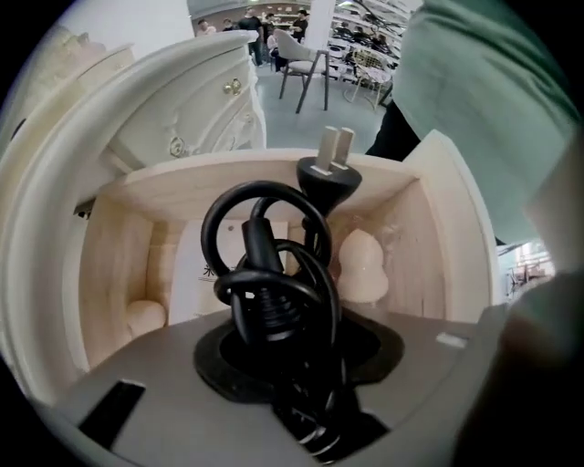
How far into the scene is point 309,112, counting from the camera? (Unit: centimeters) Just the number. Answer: 115.2
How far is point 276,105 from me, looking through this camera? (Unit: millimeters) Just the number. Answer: 1192
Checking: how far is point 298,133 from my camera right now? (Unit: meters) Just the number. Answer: 1.027
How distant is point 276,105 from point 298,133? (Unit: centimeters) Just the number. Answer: 63.6
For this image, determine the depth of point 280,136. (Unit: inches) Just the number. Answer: 39.7
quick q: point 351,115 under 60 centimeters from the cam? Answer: no
